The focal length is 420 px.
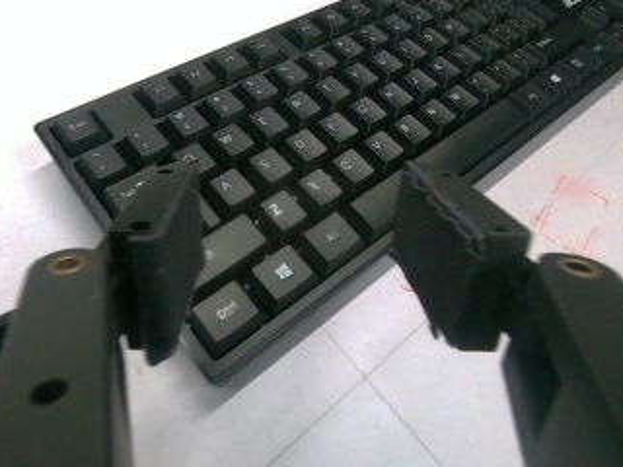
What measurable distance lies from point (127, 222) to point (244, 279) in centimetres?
7.0

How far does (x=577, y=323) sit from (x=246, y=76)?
17.2 centimetres

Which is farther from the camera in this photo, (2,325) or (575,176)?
(575,176)

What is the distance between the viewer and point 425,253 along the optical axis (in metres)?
0.10

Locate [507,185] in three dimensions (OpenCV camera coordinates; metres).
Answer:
(0.093, -0.023, 0.213)

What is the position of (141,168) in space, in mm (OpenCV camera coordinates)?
(-67, -26, 160)

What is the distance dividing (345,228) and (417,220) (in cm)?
5.5

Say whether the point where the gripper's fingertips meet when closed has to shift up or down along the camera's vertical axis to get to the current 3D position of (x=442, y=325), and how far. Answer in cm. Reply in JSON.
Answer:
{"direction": "down", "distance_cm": 2.5}

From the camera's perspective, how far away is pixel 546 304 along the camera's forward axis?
74 mm

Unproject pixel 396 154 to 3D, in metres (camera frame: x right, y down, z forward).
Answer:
(0.035, -0.033, 0.182)

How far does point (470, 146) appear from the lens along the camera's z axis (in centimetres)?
19.7

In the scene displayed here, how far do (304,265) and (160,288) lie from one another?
74 millimetres

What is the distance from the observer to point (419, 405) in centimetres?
14.8

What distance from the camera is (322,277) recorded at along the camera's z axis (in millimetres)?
153

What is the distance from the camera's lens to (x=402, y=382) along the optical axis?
0.497ft

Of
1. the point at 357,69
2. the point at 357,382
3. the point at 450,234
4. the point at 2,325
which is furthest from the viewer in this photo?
the point at 357,69

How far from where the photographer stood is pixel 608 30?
0.892 feet

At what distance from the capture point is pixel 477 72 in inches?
8.75

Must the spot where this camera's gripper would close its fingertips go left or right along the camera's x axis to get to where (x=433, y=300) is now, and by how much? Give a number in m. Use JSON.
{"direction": "right", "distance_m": 0.033}

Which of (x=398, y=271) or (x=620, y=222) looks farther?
(x=620, y=222)

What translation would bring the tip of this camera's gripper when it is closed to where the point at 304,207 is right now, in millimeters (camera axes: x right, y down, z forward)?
(3, -6, 59)

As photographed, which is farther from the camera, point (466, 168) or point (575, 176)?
point (575, 176)

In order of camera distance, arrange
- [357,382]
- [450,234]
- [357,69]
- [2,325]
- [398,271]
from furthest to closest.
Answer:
[357,69]
[398,271]
[357,382]
[450,234]
[2,325]

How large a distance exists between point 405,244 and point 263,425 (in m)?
0.07

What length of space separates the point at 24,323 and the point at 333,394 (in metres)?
0.11

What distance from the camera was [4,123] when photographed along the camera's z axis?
0.18 m

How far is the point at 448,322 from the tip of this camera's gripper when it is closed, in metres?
0.04
